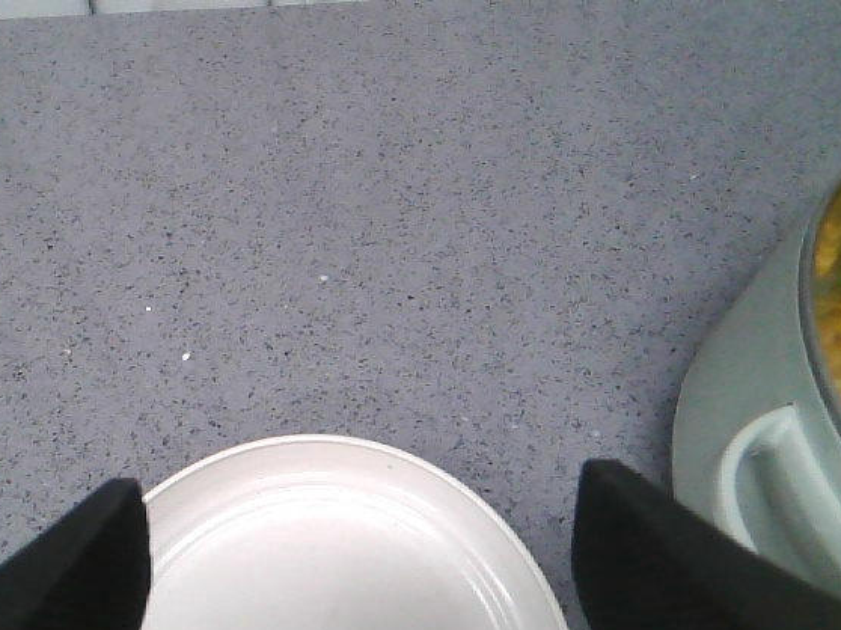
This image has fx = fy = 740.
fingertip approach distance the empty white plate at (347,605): 13.9 centimetres
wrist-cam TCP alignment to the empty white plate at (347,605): 0.1 centimetres left and 14.2 centimetres down
